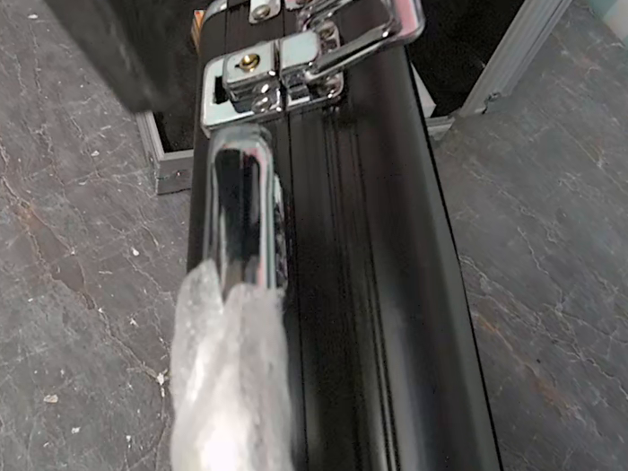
Please tell me the depth of the point at (x=303, y=98) as seen from the camera.
143 mm

How far does the point at (x=126, y=396) lie from the point of view of this shot?
294 mm

From where this photo was taken, how far away is the point at (x=147, y=354)?
308 mm

